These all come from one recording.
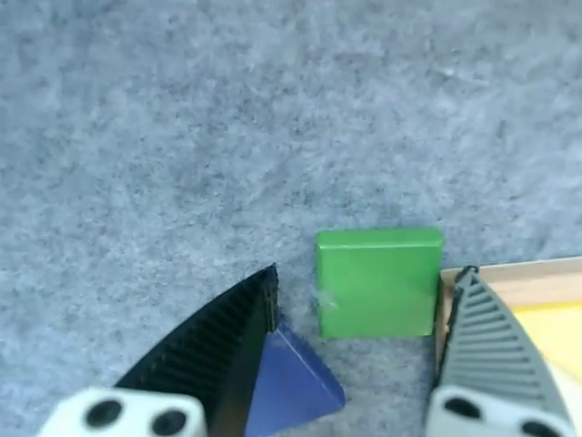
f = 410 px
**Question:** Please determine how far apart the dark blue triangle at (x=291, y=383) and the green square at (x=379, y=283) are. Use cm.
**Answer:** Taking depth into account, the dark blue triangle at (x=291, y=383) and the green square at (x=379, y=283) are 4.9 cm apart.

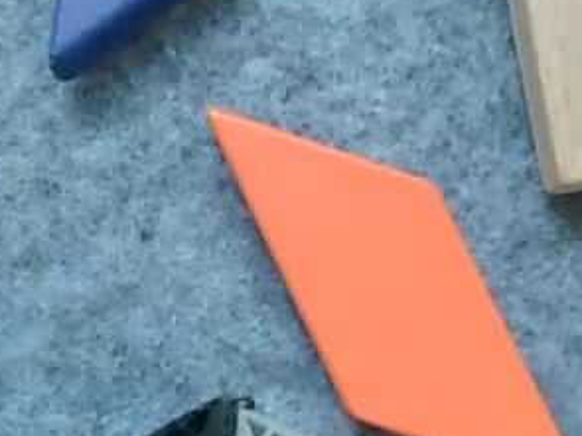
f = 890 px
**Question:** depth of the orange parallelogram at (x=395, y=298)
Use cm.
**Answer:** The estimated depth of the orange parallelogram at (x=395, y=298) from the camera is 12.2 cm.

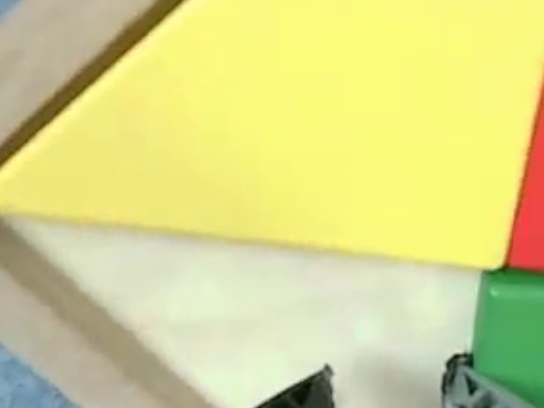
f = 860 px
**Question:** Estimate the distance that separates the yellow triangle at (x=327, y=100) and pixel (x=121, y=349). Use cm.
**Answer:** The segment joining the yellow triangle at (x=327, y=100) and pixel (x=121, y=349) has a length of 5.3 cm.

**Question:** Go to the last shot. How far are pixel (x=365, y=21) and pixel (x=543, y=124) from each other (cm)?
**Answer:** Straight-line distance, pixel (x=365, y=21) to pixel (x=543, y=124): 2.4 cm.

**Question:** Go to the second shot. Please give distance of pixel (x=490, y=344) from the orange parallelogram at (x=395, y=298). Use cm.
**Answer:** A straight line from pixel (x=490, y=344) to the orange parallelogram at (x=395, y=298) would be 1.4 cm long.

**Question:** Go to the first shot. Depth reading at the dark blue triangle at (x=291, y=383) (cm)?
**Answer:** The camera sees the dark blue triangle at (x=291, y=383) at a depth of 13.9 cm.

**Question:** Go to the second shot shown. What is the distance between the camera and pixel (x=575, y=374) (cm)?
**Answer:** Along the camera's viewing axis, pixel (x=575, y=374) is 12.9 cm out.

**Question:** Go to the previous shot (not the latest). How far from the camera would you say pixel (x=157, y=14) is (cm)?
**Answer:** The depth at pixel (x=157, y=14) is 13.4 cm.

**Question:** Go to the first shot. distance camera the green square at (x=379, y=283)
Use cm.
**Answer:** Looking through the camera, the green square at (x=379, y=283) is about 11.9 cm away.

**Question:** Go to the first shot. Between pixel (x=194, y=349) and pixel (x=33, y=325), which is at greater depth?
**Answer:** Looking at pixel (x=194, y=349) and pixel (x=33, y=325), the one further back is pixel (x=33, y=325).

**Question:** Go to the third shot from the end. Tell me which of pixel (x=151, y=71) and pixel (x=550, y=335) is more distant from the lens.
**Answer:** Of pixel (x=151, y=71) and pixel (x=550, y=335), the camera is farther from pixel (x=550, y=335).

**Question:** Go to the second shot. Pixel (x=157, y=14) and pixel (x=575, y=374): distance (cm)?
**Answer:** From pixel (x=157, y=14) to pixel (x=575, y=374) it is 8.1 cm.

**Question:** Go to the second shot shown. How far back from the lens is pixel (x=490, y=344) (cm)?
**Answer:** Pixel (x=490, y=344) sits 12.1 cm from the camera.

